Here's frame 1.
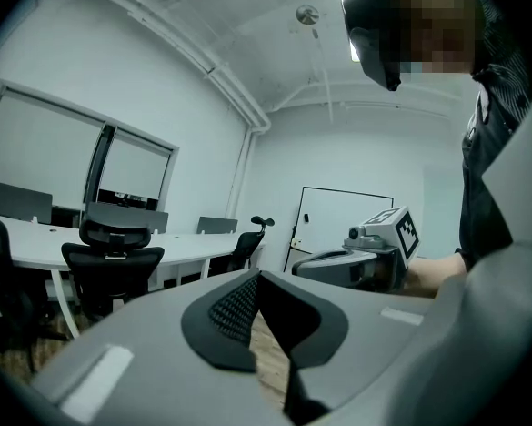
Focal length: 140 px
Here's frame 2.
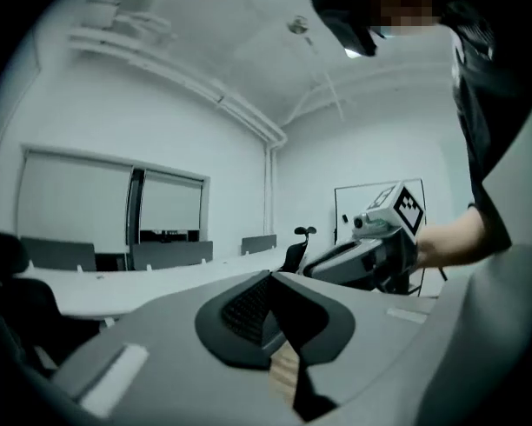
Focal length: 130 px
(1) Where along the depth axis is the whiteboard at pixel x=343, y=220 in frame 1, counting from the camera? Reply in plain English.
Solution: The camera sees the whiteboard at pixel x=343, y=220 in frame 1 at a depth of 1.74 m.
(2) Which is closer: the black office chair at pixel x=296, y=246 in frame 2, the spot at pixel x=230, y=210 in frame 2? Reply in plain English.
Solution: Depth-wise, of the black office chair at pixel x=296, y=246 in frame 2 and the spot at pixel x=230, y=210 in frame 2, the nearer is the black office chair at pixel x=296, y=246 in frame 2.
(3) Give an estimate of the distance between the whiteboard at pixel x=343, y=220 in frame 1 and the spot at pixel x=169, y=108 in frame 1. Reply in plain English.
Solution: The distance from the whiteboard at pixel x=343, y=220 in frame 1 to the spot at pixel x=169, y=108 in frame 1 is 2.59 m.
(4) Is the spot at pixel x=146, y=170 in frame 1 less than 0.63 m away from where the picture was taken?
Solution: nope
